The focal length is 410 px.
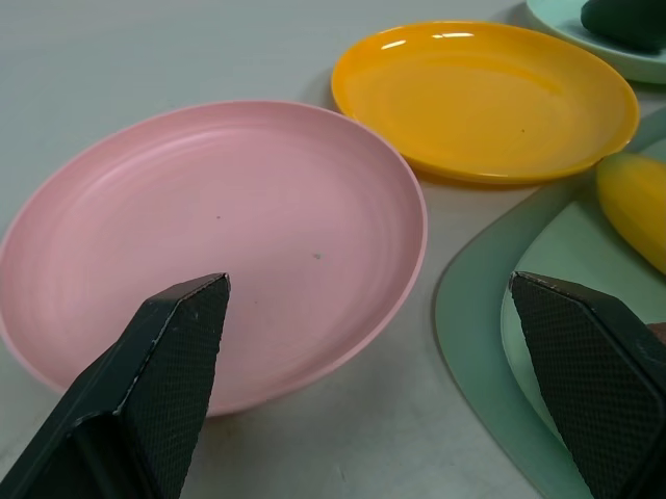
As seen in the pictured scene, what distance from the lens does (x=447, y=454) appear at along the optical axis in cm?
14.8

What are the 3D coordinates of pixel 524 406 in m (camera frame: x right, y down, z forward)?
(0.073, 0.059, 0.155)

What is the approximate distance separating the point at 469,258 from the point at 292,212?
0.10 m

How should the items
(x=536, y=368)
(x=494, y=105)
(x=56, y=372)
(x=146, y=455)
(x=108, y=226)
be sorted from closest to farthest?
(x=146, y=455) → (x=536, y=368) → (x=56, y=372) → (x=108, y=226) → (x=494, y=105)

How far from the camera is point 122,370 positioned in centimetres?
6.2

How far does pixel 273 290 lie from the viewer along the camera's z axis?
19.1 centimetres

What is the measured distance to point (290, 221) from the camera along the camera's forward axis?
220 millimetres

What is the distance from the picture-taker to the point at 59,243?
0.665 ft

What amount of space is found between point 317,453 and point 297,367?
33mm

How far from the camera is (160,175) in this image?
0.24 m

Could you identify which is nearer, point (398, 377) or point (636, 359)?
point (636, 359)

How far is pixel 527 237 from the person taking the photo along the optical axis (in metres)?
0.21

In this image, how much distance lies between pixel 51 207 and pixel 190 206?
6.9cm

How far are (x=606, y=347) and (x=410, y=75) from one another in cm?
29.0

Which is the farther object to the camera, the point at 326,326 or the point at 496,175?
the point at 496,175

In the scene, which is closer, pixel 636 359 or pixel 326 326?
pixel 636 359

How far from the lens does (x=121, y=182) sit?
0.23m

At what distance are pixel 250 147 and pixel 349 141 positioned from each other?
6.3 cm

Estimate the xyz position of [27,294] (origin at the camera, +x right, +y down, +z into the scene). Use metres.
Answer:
(-0.133, 0.019, 0.176)

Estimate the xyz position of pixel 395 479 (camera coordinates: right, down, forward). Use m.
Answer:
(0.022, 0.081, 0.143)

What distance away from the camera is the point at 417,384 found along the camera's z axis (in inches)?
6.48

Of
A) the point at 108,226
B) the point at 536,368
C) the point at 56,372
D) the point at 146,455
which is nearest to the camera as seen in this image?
the point at 146,455

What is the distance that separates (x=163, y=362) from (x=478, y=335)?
5.51 inches
